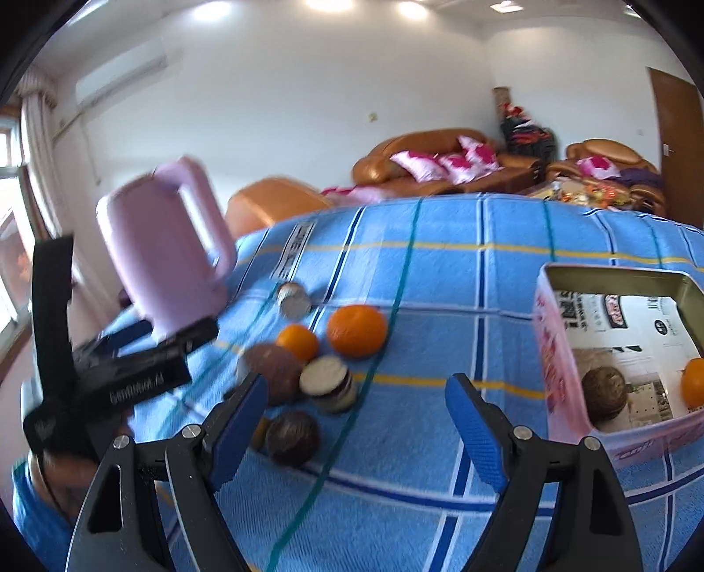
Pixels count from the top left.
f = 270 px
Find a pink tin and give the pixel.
(559, 374)
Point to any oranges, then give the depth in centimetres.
(357, 330), 20 cm
